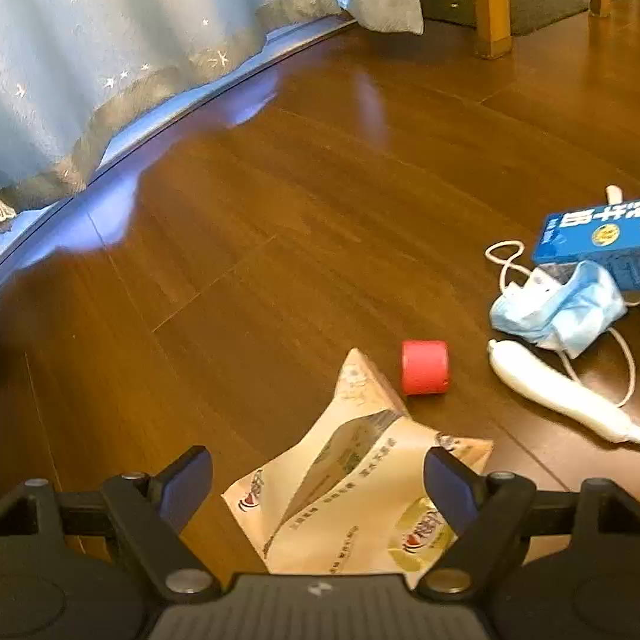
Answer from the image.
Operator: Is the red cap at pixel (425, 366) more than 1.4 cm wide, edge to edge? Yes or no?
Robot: yes
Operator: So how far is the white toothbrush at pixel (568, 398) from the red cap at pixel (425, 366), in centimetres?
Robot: 9.4
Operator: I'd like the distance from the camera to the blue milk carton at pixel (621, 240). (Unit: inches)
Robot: 8.3
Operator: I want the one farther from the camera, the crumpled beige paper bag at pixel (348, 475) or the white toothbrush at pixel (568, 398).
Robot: white toothbrush
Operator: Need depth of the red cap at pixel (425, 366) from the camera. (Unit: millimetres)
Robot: 260
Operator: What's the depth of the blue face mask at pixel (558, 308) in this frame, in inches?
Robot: 9.5
